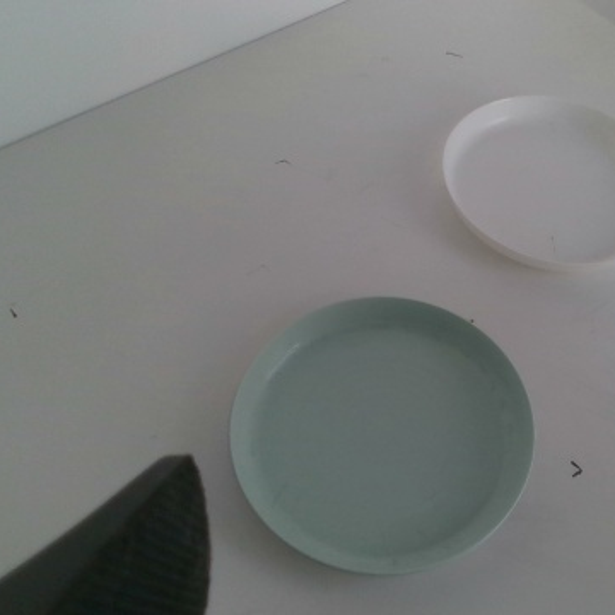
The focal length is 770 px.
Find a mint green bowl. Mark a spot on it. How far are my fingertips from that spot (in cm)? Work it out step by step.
Where the fingertips would meet: pixel (447, 509), depth: about 11.9 cm
Mint green bowl: pixel (381, 412), depth: about 52.5 cm
Ahead = object depth - fingertip depth = 52.5 - 11.9 = 40.6 cm
Right of the fingertips: about -3.1 cm
Down from the fingertips: about 4.0 cm
Total distance = sqrt(ahead^2 + right^2 + down^2) = sqrt(40.6^2 + (-3.1)^2 + 4.0^2) = 40.9 cm
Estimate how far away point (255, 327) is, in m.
0.566
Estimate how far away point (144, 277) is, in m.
0.583
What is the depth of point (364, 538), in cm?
46.8
